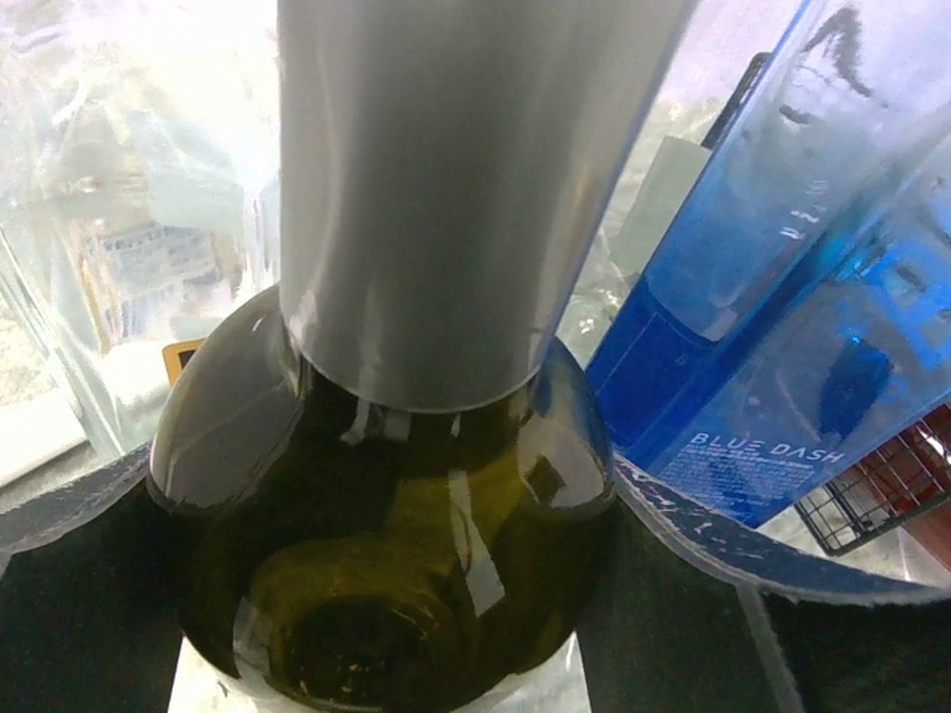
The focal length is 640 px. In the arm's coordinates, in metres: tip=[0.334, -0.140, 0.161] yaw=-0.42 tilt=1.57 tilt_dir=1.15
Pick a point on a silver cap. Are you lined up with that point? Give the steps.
Silver cap: pixel (468, 103)
Going straight down, the gripper lands at: (343, 626)
Gap right in the image ≈ -0.006 m (measured parallel to the ground, though from here the point appears right of the landing spot)
Gap up in the image ≈ -0.027 m (measured parallel to the ground, though from here the point appears above the landing spot)
Image right, in the arm's axes = (cos(yaw), sin(yaw)) = (cos(-0.42), sin(-0.42)) = (0.913, -0.408)
Image up, in the arm's axes = (-sin(yaw), cos(yaw)) = (0.408, 0.913)
Move = gap right · image right + gap up · image up = -0.006 · (0.913, -0.408) + (-0.027) · (0.408, 0.913) = (-0.016, -0.022) m
Goal = tip + move = (0.334, -0.140) + (-0.016, -0.022) = (0.318, -0.162) m
Length of the move = √((-0.016)² + (-0.022)²) = 0.027 m
Lined up (within 0.02 m)? 0.027 ≥ 0.02, so no
